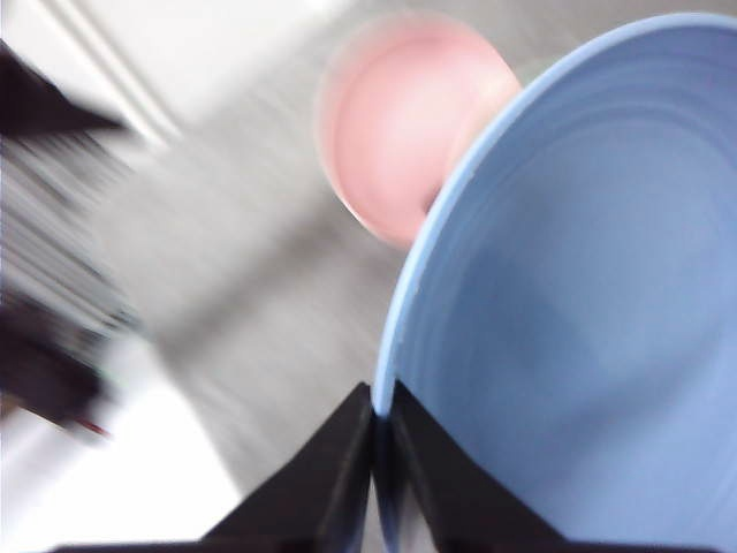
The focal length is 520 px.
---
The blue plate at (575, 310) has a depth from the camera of 17 cm.
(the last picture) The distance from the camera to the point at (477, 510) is 7 cm.
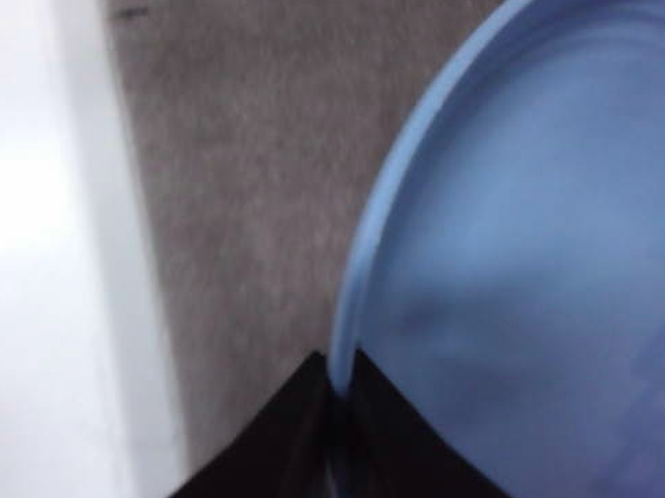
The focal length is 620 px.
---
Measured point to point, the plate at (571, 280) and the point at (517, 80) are 6 cm apart.
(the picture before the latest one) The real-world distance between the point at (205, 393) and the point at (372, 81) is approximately 34 cm.
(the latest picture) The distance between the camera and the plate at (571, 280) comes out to 17 cm.
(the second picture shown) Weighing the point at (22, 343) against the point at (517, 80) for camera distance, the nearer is the point at (517, 80).
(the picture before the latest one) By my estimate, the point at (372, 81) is 47 cm from the camera.
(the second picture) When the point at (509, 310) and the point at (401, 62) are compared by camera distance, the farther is the point at (401, 62).
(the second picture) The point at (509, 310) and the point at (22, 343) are 13 cm apart.
